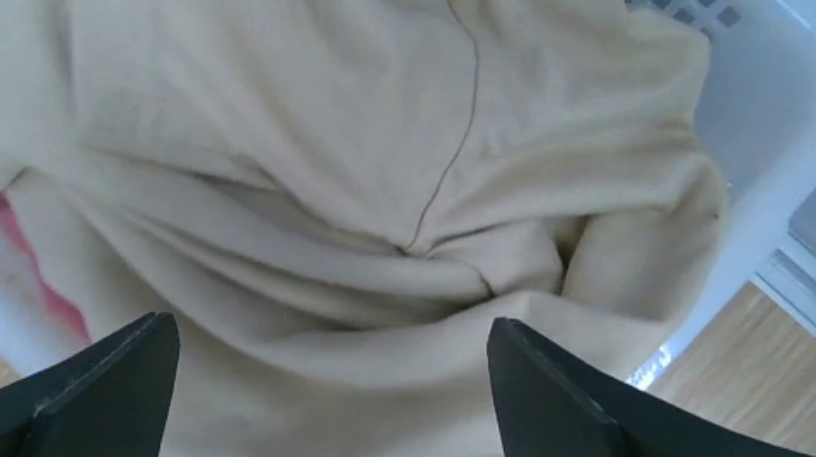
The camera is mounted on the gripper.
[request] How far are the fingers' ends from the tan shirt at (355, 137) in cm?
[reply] 6.7
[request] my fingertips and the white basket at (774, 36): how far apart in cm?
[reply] 18.3
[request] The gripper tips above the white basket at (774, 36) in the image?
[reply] no
